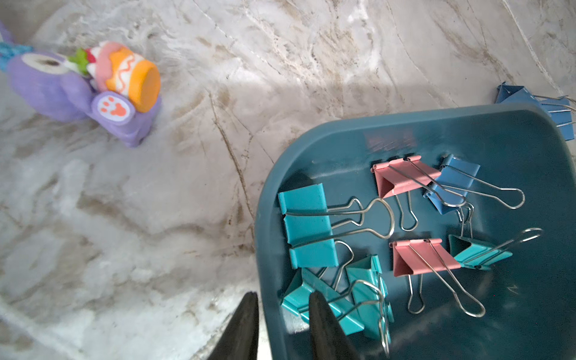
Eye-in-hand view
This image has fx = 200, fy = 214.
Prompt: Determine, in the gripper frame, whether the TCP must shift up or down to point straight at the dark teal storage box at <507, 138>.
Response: In the tool frame, pointing straight at the dark teal storage box at <507, 138> requires the gripper to move up.

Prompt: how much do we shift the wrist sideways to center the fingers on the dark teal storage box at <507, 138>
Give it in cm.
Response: From here, 17.7cm to the right.

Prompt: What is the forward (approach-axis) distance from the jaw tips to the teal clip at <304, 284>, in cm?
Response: Looks like 2.5cm.

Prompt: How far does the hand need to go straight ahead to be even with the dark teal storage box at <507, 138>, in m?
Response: 0.098m.

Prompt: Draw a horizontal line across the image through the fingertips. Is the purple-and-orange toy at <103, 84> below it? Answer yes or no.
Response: No.

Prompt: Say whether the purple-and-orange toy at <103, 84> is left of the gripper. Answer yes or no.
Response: Yes

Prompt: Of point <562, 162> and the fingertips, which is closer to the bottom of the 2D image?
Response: The fingertips are nearer the bottom of the 2D image than point <562, 162>.

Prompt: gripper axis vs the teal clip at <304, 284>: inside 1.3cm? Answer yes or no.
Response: No

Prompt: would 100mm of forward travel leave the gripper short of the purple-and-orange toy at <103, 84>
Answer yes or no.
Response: No

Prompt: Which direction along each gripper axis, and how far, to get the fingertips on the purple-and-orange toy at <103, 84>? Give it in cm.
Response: Go 8.5cm to the left, 8.5cm up and 4.2cm forward.

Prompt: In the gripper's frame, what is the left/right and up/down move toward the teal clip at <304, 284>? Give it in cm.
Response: The in-plane displacement from the gripper axis to the teal clip at <304, 284> amounts to 1.2cm to the right and 2.1cm down.

